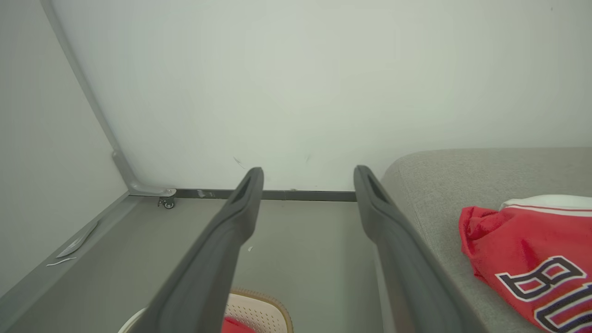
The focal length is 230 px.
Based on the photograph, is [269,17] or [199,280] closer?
[199,280]

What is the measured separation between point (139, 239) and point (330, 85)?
0.808m

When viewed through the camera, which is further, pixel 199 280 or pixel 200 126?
pixel 200 126

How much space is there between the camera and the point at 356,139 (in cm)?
70.2

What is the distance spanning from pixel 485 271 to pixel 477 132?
570 millimetres

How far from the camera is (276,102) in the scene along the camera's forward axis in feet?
2.225

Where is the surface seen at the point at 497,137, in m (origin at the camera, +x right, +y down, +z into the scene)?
(0.568, -0.077, 0.624)

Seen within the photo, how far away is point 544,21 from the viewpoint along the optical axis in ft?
1.514

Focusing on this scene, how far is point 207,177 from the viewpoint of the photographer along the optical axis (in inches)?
34.55

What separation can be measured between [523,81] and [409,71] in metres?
0.275

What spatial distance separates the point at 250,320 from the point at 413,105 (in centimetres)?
65.4

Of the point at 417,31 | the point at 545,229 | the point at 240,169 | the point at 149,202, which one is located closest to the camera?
the point at 545,229

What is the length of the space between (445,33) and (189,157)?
2.779ft

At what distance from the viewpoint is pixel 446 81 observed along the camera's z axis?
0.571 meters

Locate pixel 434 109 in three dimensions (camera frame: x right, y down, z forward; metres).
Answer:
(0.378, -0.151, 0.614)

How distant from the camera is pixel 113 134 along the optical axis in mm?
830

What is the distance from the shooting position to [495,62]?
0.526m

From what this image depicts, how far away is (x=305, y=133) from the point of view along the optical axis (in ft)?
2.359

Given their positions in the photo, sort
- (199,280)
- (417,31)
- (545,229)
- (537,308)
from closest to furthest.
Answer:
(199,280) < (537,308) < (545,229) < (417,31)

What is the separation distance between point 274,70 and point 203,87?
0.229m

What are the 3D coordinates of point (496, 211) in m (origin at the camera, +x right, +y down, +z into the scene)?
(0.233, 0.054, 0.258)

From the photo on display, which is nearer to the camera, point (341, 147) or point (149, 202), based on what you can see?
point (341, 147)

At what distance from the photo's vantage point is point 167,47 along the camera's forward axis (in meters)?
0.643
